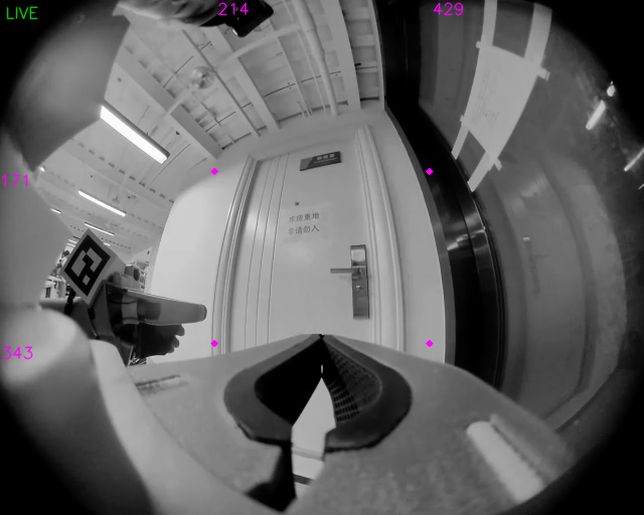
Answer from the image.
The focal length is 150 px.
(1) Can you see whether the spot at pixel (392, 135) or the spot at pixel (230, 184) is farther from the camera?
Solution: The spot at pixel (230, 184).
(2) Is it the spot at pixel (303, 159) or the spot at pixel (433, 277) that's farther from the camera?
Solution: The spot at pixel (303, 159).
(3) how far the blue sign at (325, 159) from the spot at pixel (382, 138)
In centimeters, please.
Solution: Approximately 42 centimeters.
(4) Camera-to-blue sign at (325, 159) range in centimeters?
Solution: Approximately 95 centimeters.
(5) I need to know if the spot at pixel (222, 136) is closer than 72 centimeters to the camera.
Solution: No.
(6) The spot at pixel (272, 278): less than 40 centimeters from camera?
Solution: No.
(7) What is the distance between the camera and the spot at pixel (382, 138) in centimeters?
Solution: Approximately 84 centimeters.
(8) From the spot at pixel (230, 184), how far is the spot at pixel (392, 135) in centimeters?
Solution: Approximately 135 centimeters.
